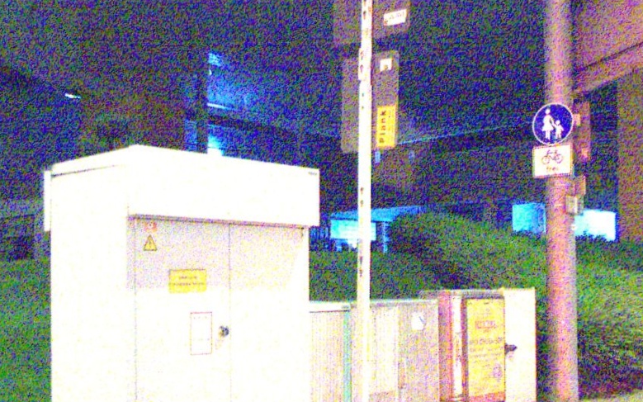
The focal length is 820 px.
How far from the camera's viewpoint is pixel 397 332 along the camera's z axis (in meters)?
6.02

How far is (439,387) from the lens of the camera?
6399 mm

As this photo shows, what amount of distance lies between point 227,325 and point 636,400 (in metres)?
5.94

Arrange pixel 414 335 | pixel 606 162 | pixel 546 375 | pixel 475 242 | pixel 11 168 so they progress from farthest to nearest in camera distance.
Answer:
1. pixel 11 168
2. pixel 606 162
3. pixel 475 242
4. pixel 546 375
5. pixel 414 335

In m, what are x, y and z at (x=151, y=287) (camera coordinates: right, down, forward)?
(-0.82, 0.40, 3.88)

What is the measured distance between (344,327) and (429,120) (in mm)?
51336

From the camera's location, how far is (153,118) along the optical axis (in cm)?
4524

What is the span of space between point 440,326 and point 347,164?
4709 cm

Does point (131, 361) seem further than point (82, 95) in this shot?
No

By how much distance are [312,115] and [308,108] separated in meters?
2.32

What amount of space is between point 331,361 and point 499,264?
7.37 m

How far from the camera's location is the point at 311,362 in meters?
4.72

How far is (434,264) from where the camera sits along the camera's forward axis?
603 inches

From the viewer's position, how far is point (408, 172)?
50.3 meters

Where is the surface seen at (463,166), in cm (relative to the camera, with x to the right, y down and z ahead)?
(785, -180, 4790)

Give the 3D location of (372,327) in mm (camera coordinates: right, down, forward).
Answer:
(347, 861, 5810)

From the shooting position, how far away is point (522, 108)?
5322cm

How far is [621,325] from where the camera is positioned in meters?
9.54

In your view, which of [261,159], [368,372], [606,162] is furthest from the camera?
[606,162]

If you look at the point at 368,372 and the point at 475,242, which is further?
the point at 475,242

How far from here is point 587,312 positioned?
9.55 m

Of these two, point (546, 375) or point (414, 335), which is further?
point (546, 375)

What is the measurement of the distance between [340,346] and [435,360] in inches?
46.6
